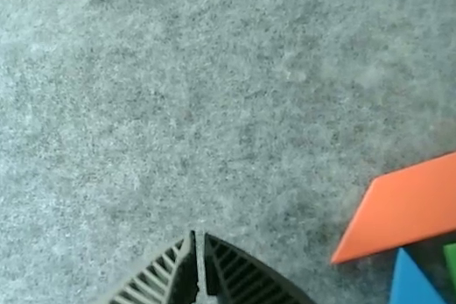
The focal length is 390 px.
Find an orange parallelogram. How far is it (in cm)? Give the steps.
Pixel: (423, 199)
Opposite edges: (413, 165), (434, 236)
Size in pixels = √((434 − 413)² + (236 − 165)²) = 74 px
True size ≈ 2.5 cm
Depth = focal length × true size ÷ size in pixels = 390 × 2.5 ÷ 74 = 13.2 cm
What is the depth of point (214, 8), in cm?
19.1
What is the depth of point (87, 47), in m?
0.213
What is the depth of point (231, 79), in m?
0.180
